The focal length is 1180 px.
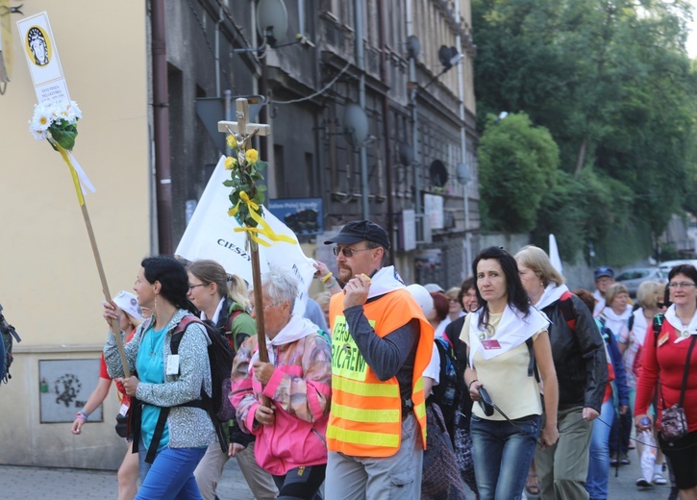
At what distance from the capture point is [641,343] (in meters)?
11.0

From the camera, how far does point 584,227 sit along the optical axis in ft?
173

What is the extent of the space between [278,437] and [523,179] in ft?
134

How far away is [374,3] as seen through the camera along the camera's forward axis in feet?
87.7

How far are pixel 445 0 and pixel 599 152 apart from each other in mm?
20626

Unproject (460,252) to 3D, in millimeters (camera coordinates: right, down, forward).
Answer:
(3871, 83, 40844)

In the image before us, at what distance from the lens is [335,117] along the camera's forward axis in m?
21.6

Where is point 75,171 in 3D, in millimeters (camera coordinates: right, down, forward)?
(-1409, -404, 6070)

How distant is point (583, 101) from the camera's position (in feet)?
174

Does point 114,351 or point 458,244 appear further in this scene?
point 458,244

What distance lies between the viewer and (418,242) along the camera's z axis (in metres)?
29.4

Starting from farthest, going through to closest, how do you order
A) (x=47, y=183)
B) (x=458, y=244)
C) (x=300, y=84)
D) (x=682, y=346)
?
(x=458, y=244) > (x=300, y=84) > (x=47, y=183) > (x=682, y=346)

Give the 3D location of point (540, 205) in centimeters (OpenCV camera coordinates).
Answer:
(809, -188, 4953)

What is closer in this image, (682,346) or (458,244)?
(682,346)

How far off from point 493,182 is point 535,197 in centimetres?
185

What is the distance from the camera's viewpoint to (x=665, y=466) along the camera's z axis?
1106 centimetres

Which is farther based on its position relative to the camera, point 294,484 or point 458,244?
point 458,244

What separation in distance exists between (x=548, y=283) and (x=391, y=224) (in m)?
20.0

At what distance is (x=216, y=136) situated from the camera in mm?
11188

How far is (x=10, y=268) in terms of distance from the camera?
34.5ft

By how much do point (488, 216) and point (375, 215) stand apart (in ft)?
75.0

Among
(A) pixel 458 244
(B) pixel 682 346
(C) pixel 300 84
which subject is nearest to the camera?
(B) pixel 682 346

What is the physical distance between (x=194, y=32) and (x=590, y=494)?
6.50 m
